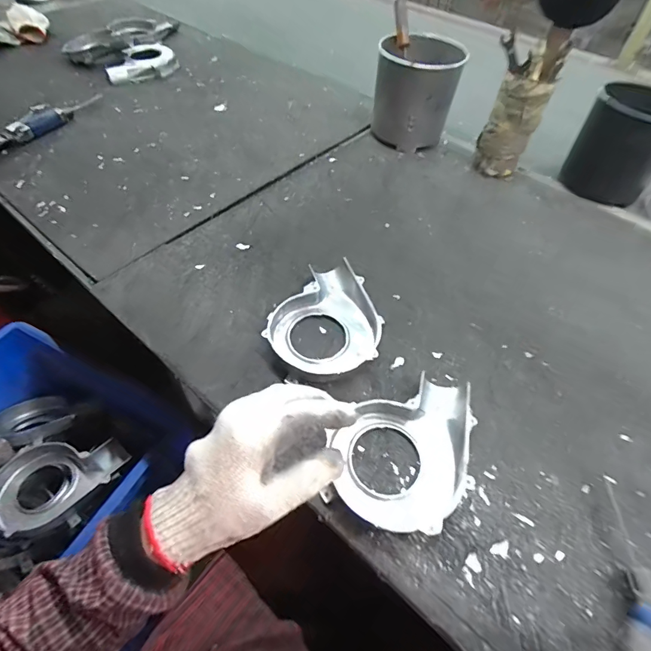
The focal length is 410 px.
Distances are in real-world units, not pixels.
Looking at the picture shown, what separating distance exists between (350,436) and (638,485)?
0.344m

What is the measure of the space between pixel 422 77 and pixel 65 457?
95.6 centimetres

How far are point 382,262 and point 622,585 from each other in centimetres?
49.5

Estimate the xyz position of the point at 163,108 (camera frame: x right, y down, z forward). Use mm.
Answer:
(-390, -523, 982)

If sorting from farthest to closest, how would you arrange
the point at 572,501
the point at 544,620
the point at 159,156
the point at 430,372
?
the point at 159,156, the point at 430,372, the point at 572,501, the point at 544,620

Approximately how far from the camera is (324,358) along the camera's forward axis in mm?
557

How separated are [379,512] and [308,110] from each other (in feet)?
3.072

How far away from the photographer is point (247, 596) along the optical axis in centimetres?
52.9

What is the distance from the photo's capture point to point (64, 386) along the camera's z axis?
2.752 ft

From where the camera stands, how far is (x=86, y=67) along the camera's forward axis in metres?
1.096

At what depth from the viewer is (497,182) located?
33.31 inches

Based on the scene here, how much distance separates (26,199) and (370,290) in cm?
64.0

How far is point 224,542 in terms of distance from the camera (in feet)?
0.977

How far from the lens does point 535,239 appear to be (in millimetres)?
733

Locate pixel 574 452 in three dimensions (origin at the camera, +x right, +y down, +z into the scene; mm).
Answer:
(302, 154, 499)

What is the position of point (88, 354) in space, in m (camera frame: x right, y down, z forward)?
(-0.483, 0.058, 0.838)

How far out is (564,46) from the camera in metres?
0.713

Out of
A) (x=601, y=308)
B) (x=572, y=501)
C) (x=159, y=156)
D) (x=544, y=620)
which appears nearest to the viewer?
(x=544, y=620)

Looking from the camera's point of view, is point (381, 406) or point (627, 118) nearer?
point (381, 406)

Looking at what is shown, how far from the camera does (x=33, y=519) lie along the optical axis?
0.638 m

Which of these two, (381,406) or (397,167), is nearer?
(381,406)

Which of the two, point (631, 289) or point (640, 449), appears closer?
point (640, 449)

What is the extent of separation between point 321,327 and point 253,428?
0.294 meters
